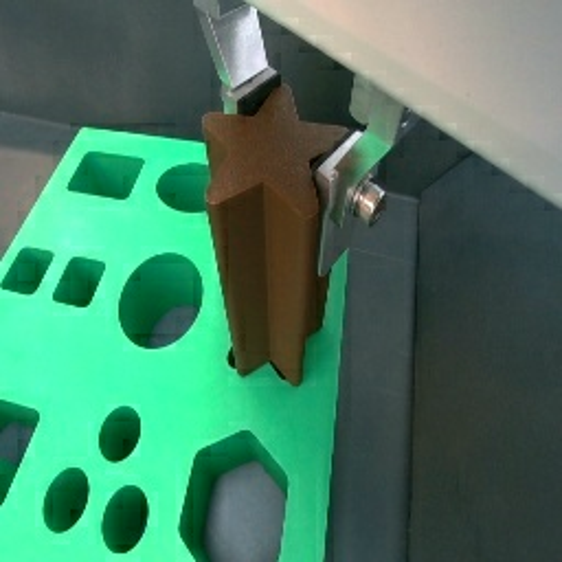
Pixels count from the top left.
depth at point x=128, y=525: 18 centimeters
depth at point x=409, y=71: 7 centimeters
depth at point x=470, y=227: 25 centimeters
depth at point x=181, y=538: 16 centimeters
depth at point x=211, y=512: 20 centimeters
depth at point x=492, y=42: 6 centimeters
